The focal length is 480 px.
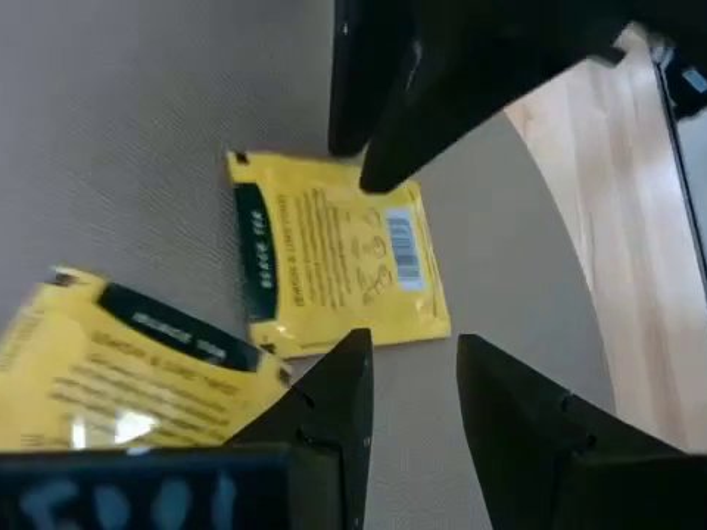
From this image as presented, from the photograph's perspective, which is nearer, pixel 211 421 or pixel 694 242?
pixel 211 421

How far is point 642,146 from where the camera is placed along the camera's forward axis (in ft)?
1.099

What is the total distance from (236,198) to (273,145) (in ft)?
0.086

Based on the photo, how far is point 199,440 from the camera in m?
0.118

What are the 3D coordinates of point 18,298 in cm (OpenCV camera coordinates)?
(-7.5, 0.7, 11.0)

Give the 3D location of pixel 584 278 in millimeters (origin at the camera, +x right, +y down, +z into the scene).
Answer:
(119, 7, 240)

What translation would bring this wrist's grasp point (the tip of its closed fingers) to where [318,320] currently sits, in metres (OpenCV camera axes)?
(-0.026, -0.003, 0.038)

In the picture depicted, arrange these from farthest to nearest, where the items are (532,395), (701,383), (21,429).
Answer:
(701,383) → (21,429) → (532,395)

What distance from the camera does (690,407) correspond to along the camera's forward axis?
0.261 meters

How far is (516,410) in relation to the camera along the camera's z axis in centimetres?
7.2

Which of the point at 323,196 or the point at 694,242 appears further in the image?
the point at 694,242

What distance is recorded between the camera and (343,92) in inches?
5.98

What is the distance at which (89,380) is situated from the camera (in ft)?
0.363

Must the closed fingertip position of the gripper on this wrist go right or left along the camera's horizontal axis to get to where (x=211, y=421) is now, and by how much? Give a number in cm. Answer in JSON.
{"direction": "left", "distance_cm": 5.1}

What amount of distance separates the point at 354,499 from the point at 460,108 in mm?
100

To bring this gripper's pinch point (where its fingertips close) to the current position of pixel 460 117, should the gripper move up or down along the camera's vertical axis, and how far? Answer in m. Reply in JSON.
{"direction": "up", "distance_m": 0.061}

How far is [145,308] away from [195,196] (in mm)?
36

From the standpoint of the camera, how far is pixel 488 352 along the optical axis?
93 millimetres

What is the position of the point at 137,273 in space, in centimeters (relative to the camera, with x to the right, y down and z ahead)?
(-5.6, 0.2, 12.6)

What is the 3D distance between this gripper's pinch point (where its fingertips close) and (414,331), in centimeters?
5.8

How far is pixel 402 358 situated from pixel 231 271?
64 mm

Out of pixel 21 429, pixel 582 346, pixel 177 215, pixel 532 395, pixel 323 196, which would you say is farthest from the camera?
pixel 582 346

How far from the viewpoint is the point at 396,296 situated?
165mm

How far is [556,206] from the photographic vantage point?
0.245m

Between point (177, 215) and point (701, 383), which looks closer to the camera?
point (177, 215)

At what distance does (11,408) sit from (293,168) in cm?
9.8
